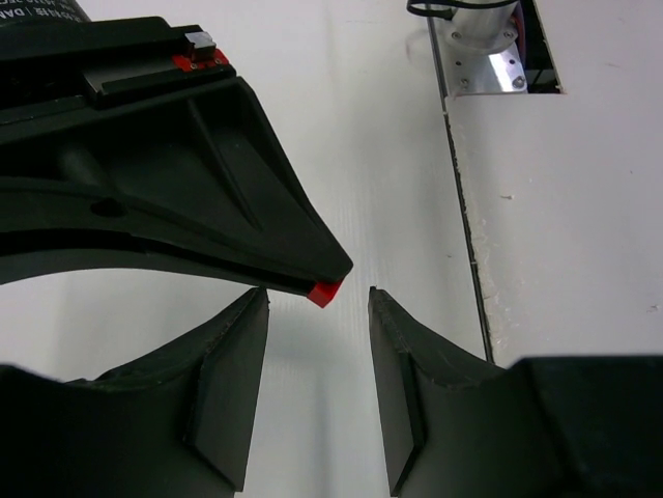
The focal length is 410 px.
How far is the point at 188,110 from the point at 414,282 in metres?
0.27

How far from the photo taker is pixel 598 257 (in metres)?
0.37

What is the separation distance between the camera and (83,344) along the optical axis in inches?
13.27

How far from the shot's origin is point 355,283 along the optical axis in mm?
362

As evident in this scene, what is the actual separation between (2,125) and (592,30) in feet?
1.88

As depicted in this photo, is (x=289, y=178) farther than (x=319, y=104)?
No

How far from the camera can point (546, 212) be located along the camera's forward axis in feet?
1.27

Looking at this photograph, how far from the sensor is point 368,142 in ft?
1.35

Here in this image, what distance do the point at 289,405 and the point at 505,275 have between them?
0.22m

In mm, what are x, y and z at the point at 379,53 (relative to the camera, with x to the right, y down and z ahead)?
(49, -219, 451)

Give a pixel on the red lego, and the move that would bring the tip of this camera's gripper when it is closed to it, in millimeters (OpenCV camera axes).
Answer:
[325, 292], offset (3, -3, -1)

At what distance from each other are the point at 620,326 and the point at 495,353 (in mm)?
115

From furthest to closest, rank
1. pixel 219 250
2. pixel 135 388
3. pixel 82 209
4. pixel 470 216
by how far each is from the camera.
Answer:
pixel 470 216 → pixel 219 250 → pixel 82 209 → pixel 135 388

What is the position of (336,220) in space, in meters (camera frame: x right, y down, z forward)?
(0.001, -0.027, 0.381)

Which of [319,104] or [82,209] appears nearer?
[82,209]

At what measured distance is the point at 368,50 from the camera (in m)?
0.45

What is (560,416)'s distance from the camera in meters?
0.03

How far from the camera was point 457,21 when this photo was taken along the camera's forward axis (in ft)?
1.44
